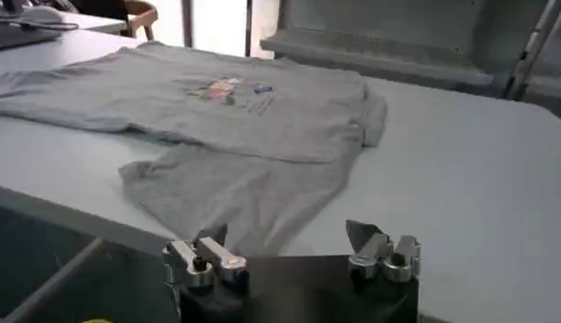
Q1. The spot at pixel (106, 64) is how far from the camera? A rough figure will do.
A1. Depth: 0.60 m.

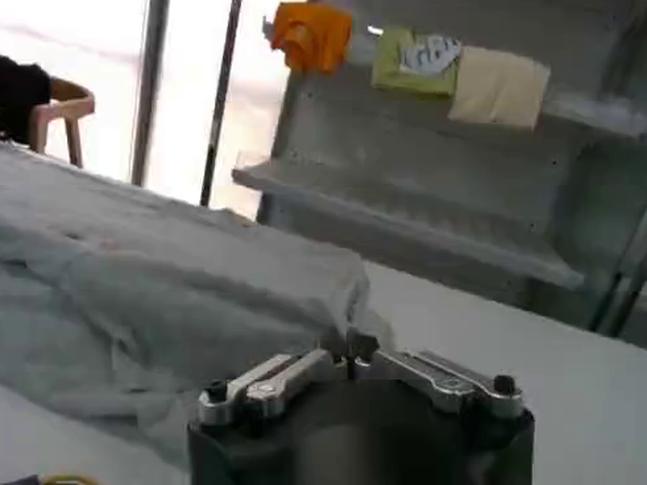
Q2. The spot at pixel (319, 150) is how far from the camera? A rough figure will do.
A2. Depth: 1.44 m.

